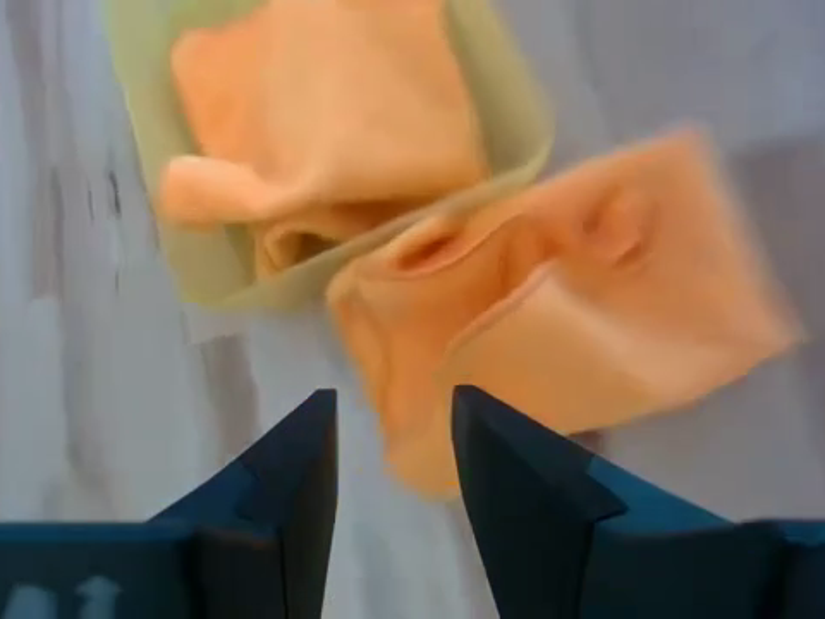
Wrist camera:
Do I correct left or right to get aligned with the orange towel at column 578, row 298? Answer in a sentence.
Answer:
The side of the gripper that the orange towel at column 578, row 298 is on is the right.
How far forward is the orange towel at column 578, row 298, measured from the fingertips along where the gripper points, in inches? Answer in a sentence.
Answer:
To be level with the orange towel at column 578, row 298, the gripper must still advance 5.2 inches.
